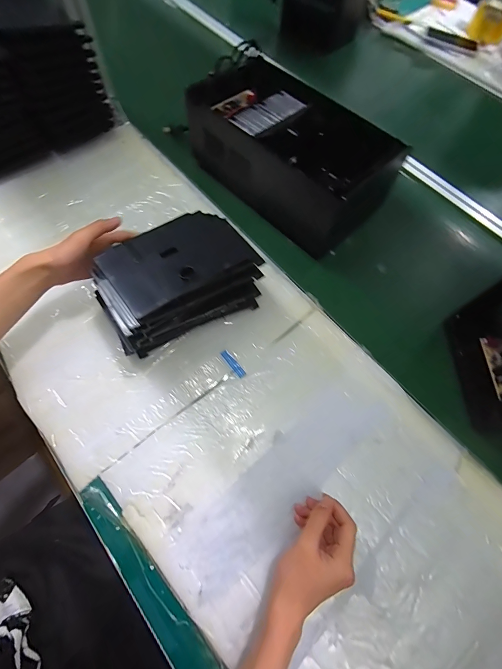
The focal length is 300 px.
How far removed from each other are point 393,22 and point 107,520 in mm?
1433

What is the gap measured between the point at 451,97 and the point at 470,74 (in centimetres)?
7.7

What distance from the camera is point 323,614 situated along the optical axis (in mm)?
348

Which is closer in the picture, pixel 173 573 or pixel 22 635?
pixel 22 635

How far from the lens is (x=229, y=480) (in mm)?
397

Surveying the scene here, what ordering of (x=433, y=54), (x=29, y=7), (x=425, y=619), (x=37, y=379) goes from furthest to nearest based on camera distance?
(x=433, y=54) > (x=29, y=7) > (x=37, y=379) > (x=425, y=619)

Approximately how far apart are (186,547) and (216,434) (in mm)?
133

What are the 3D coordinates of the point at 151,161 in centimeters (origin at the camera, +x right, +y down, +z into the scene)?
(-20.2, -35.0, 61.7)

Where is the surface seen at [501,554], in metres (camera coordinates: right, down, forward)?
(0.303, 0.266, 0.369)

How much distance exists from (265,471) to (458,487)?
0.254 meters

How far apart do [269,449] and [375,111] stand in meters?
1.088

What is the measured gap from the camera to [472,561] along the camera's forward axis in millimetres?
367

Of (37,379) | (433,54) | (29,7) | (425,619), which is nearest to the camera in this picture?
(425,619)

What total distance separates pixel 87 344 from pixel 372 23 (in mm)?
1239

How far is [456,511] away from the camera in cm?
38.9

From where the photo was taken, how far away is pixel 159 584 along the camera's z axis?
0.360m

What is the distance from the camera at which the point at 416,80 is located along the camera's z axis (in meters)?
0.909

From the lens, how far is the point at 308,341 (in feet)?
1.565

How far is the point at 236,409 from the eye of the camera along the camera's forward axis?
43.1 cm

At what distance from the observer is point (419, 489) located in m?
0.401

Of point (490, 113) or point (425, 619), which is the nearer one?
point (425, 619)

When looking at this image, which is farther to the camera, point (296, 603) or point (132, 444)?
point (132, 444)

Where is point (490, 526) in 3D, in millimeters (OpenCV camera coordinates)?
(301, 242, 383)
